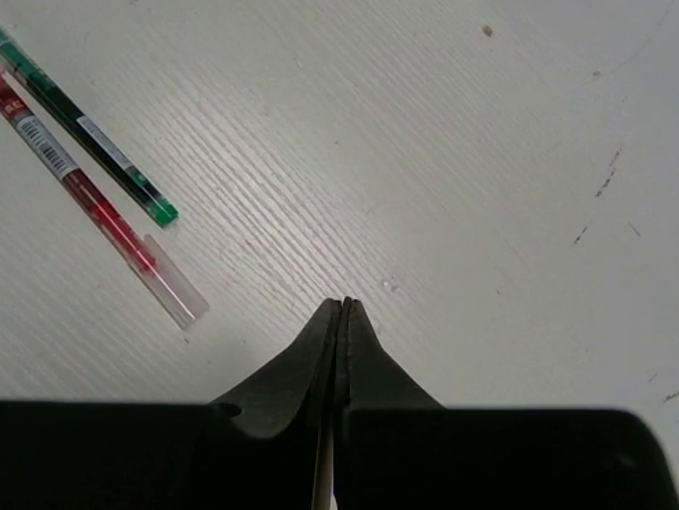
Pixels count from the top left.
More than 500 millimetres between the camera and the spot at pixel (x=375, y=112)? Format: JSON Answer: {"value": false}
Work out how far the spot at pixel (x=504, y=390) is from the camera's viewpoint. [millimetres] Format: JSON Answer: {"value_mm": 276}
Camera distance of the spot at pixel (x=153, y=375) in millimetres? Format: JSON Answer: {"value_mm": 242}
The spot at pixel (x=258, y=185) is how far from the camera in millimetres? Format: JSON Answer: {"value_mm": 263}
